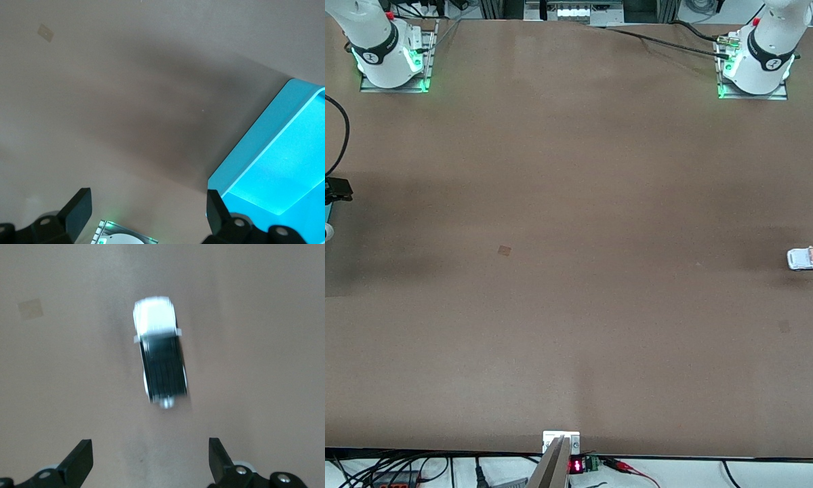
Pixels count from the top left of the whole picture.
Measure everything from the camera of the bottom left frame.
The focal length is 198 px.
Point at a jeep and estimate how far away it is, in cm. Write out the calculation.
Pixel: (161, 359)
Edges: (141, 354), (181, 350)
Span in the image = √((181 − 141)² + (354 − 350)²) = 40 px
Real span ≈ 4.7 cm
Depth = focal length × real span / span in the image = 198 × 4.7 / 40 = 23.3 cm
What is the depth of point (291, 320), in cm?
26.9
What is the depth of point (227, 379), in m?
0.27
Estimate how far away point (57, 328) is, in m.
0.26
